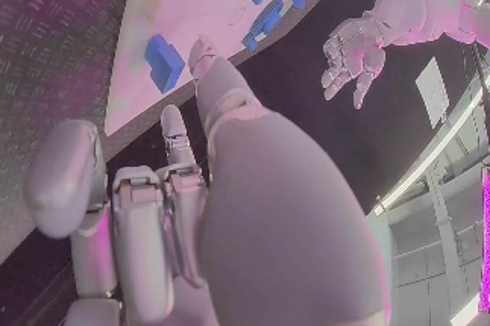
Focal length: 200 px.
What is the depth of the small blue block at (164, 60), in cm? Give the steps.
True span ≈ 2.0 cm
Edges: (150, 70), (176, 53)
Span in pixels = √((176 - 150)² + (70 - 53)²) = 31 px
Distance from the camera = focal length · true span / span in pixels = 200 · 2.0 / 31 = 12.9 cm
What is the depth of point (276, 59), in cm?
100.5
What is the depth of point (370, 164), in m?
1.044
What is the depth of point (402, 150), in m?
0.990
